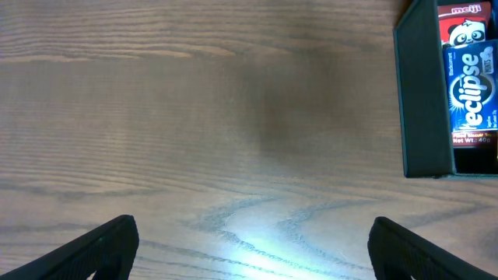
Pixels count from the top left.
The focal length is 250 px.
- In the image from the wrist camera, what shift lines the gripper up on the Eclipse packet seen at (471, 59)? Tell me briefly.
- About 190 mm to the right and 40 mm up.
